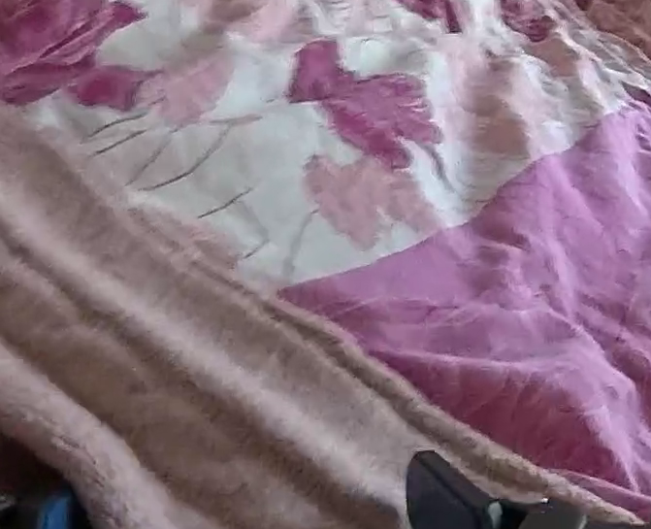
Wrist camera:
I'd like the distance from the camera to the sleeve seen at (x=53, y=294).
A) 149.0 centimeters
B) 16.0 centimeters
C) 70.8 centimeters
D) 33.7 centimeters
B) 16.0 centimeters
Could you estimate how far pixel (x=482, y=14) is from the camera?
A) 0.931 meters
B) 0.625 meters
B) 0.625 meters
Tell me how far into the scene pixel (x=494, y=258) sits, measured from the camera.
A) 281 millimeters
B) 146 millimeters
A) 281 millimeters
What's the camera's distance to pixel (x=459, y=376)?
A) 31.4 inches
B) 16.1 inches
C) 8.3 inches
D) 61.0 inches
C) 8.3 inches
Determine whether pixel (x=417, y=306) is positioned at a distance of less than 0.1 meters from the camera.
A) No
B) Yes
A) No
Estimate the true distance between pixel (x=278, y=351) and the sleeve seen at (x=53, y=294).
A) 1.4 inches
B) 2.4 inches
B) 2.4 inches
